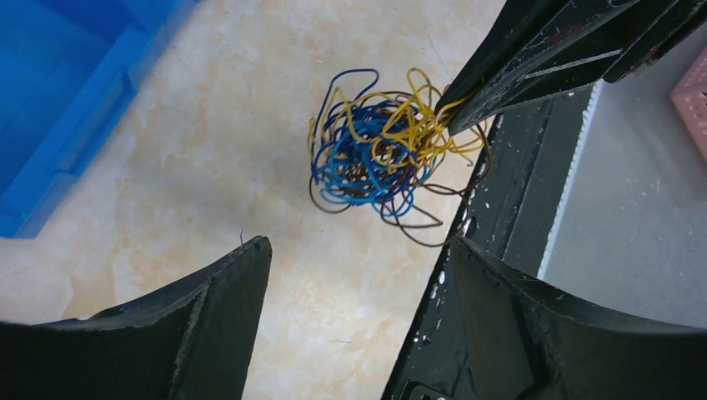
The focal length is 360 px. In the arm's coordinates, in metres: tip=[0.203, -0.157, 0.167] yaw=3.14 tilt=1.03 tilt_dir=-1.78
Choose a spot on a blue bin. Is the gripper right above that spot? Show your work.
Blue bin: pixel (82, 46)
Going straight down, the gripper lands at: (295, 245)
Gap right in the image ~ -0.157 m
Gap up in the image ~ 0.139 m
Image right, in the arm's axes = (cos(yaw), sin(yaw)) = (cos(3.14), sin(3.14)) = (-1.000, 0.002)
Image up, in the arm's axes = (-sin(yaw), cos(yaw)) = (-0.002, -1.000)
Move = gap right * image right + gap up * image up = -0.157 * (-1.000, 0.002) + 0.139 * (-0.002, -1.000) = (0.157, -0.139) m
Goal = tip + move = (0.203, -0.157) + (0.157, -0.139) = (0.360, -0.296) m
Distance to move = sqrt(0.157**2 + (-0.139)**2) = 0.210 m
Lined up (within 0.02 m)? 0.210 >= 0.02, so no
